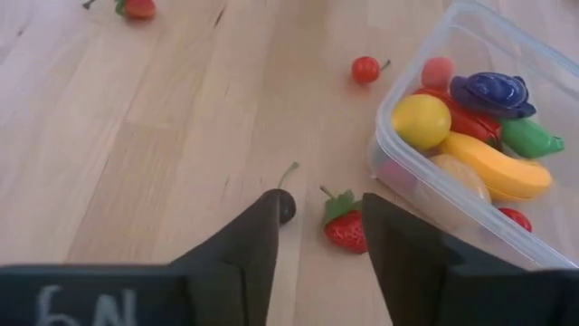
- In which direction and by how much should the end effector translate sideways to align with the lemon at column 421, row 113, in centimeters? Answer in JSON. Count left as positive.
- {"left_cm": -8.9}
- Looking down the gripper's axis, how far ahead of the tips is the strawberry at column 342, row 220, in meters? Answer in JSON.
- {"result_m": 0.073}
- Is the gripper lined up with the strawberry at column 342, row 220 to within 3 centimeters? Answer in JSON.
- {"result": false}
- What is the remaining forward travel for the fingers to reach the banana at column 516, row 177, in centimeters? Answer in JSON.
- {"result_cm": 11.0}
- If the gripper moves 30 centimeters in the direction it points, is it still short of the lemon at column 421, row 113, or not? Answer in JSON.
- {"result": false}
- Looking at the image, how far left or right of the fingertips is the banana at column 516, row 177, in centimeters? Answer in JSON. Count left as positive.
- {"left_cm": -16.5}
